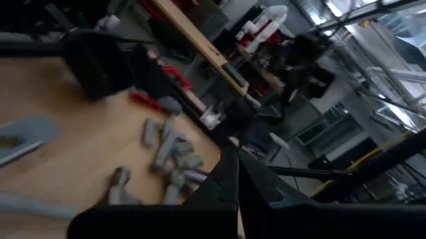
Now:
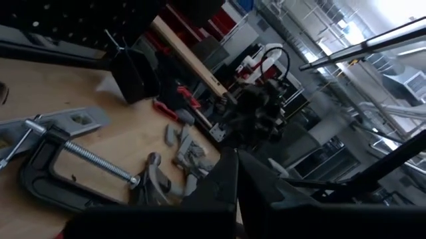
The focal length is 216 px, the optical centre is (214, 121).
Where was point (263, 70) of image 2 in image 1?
[267, 36]
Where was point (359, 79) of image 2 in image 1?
[369, 43]
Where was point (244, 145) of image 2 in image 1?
[240, 131]
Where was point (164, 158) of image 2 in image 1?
[137, 166]
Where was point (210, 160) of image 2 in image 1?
[199, 156]
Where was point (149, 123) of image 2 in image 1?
[121, 121]
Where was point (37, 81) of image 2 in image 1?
out of view
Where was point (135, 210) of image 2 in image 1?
on the gripper
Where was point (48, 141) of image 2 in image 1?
out of view
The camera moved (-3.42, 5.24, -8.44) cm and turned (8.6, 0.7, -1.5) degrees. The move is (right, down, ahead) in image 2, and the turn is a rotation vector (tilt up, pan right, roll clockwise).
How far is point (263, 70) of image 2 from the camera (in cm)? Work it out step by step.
Same point in image 1: (267, 36)
Lens distortion: small
Corrected for the turn = (267, 36) rotated by (-8.6, -0.7, 1.5) degrees = (264, 73)
Shift in y = 73 - 70 = 3 px, too small to triangulate
Depth ≈ 273.0 cm
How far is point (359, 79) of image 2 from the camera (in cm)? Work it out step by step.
Same point in image 1: (369, 43)
Lens distortion: small
Corrected for the turn = (369, 43) rotated by (-8.6, -0.7, 1.5) degrees = (361, 82)
Shift in y = 82 - 79 = 3 px, too small to triangulate
Depth ≈ 375.7 cm
